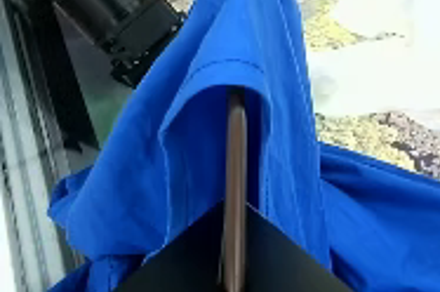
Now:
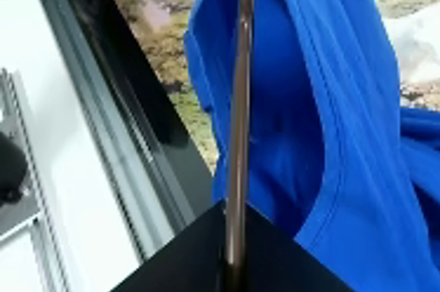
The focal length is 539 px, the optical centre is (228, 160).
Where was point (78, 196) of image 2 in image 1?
out of view
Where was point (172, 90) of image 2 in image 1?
[88, 97]
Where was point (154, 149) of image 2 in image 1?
[57, 156]
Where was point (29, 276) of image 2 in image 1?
out of view
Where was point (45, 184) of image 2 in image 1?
out of view
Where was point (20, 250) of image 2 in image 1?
out of view
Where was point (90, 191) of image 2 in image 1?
out of view
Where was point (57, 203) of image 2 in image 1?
out of view
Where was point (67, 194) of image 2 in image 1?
out of view
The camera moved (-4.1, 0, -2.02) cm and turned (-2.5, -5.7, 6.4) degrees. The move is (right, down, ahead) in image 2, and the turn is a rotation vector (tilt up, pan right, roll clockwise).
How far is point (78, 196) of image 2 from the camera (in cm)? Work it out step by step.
Same point in image 1: out of view, so can't triangulate
Estimated depth ≈ 61.4 cm
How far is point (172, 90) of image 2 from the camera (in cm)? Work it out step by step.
Same point in image 1: (88, 97)
Lens distortion: small
Corrected for the turn = (88, 97) rotated by (2.5, 5.7, -6.4) degrees = (136, 87)
Parallax in x = 136 - 172 = -36 px
Pixels from centre = 136 - 228 = -92 px
Depth = (focal length * move right - pixels from centre * move ahead) / parallax = (539 * (-4.1) - (-92) * (-2.02)) / (-36) = (-2209.9 - 185.84) / (-36) = -2395.74 / (-36) = 66.5 cm
